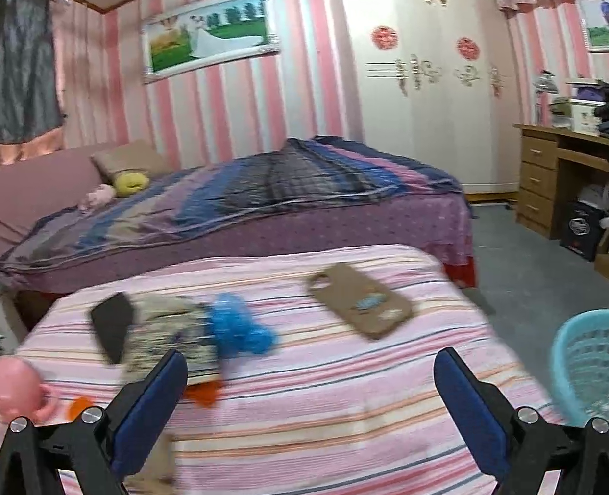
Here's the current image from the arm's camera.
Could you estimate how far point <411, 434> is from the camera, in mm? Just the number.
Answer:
191
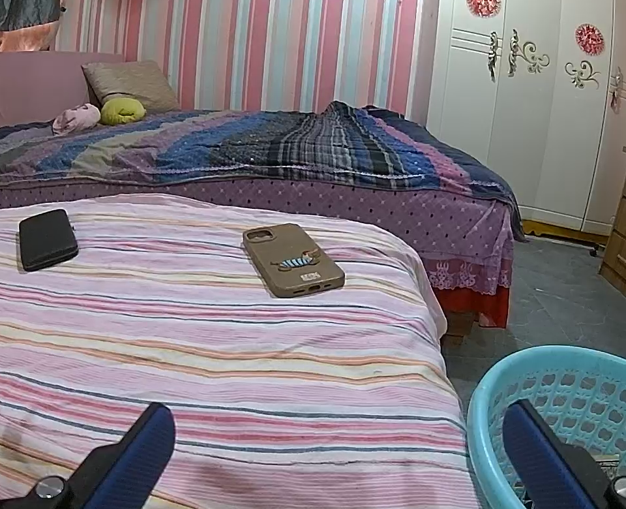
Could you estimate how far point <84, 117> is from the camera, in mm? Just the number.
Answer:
1676
